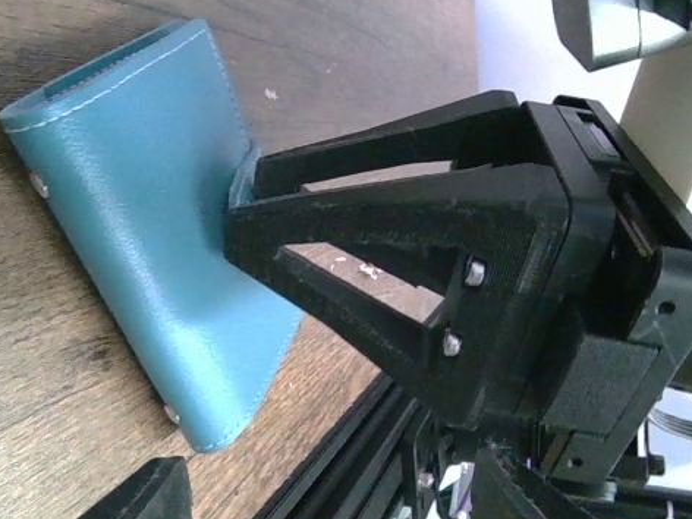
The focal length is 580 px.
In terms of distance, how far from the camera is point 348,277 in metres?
0.302

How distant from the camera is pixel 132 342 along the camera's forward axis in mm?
145

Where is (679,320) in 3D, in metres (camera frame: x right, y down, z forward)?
(0.062, 0.011, 0.107)

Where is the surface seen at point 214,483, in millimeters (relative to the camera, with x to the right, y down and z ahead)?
(-45, 76, 191)

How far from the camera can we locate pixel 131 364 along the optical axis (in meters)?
0.156

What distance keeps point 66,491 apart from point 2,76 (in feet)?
0.319

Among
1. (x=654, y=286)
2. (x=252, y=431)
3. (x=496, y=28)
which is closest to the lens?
(x=654, y=286)

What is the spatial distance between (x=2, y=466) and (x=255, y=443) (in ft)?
0.352

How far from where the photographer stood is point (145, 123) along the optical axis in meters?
0.135

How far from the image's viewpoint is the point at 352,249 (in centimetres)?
17.9

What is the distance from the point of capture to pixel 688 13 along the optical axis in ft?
0.346

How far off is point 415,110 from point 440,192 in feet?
1.021

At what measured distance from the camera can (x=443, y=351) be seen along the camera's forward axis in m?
0.139

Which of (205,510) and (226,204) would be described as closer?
(226,204)

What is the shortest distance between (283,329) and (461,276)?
84mm

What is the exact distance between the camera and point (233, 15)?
20.5cm

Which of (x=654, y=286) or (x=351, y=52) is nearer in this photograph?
(x=654, y=286)

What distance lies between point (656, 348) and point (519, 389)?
1.27 inches

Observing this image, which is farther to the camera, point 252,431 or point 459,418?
point 252,431

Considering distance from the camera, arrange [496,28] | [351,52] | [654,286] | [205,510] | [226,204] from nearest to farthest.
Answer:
[654,286] → [226,204] → [205,510] → [351,52] → [496,28]

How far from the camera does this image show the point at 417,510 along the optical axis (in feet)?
1.258

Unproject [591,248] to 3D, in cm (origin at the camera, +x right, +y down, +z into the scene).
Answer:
(4.8, -0.2, 11.4)

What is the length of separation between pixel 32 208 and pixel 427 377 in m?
0.100
